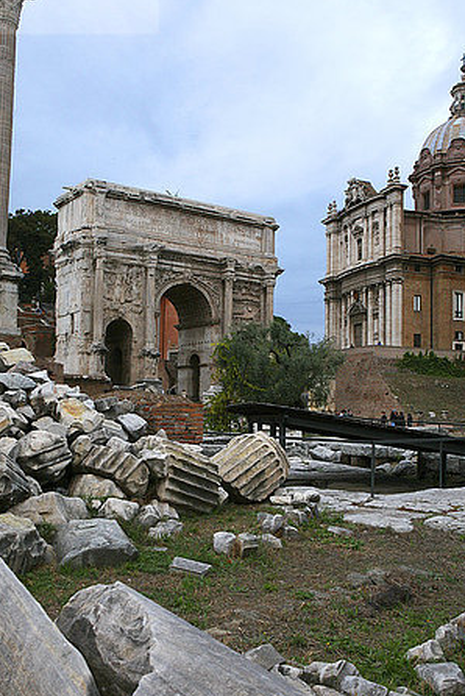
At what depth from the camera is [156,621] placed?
2277 millimetres

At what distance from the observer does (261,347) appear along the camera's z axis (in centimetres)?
2238

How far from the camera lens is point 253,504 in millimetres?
7766

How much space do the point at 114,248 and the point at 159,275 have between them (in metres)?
2.24

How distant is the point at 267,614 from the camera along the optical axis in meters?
3.80

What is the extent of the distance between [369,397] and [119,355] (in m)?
15.1

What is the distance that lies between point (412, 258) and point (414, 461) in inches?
1299

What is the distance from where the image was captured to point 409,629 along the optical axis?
357 centimetres

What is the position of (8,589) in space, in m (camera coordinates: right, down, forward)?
(-0.91, 0.97, 2.64)

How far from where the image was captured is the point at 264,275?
30.0 meters

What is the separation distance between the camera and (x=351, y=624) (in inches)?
143

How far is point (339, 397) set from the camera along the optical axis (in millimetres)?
40487

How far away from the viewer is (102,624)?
90.2 inches

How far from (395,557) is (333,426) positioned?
220 inches

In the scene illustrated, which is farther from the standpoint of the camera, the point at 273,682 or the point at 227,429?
the point at 227,429

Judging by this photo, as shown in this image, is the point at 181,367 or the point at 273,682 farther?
the point at 181,367

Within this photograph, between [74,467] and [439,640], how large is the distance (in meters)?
4.67

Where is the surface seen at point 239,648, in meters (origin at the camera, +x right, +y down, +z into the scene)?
(0.03, 1.49, 3.21)

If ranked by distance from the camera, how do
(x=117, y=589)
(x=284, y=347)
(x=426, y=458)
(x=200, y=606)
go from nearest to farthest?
(x=117, y=589), (x=200, y=606), (x=426, y=458), (x=284, y=347)

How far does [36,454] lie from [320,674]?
4511mm

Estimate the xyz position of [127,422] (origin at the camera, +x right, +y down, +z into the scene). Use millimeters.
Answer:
(-1502, 1060, 9430)

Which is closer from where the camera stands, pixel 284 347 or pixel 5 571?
pixel 5 571

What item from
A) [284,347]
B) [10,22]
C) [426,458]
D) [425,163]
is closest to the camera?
[426,458]
